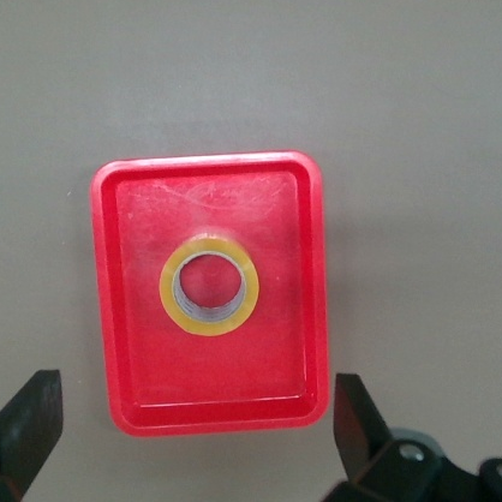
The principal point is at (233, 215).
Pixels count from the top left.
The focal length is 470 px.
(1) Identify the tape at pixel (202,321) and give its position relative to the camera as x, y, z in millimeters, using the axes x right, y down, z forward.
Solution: -36, 120, 527
